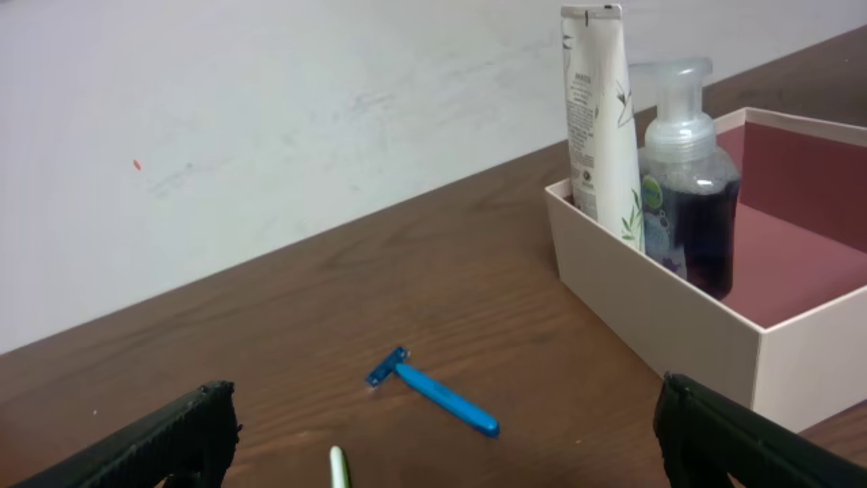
Looking at a transparency of this image from its reverse side, is the tube to the left or right?
1) left
2) right
1)
If a plan requires the tube to be left of the gripper in the camera view, is that requirement met?
1) yes
2) no
2)
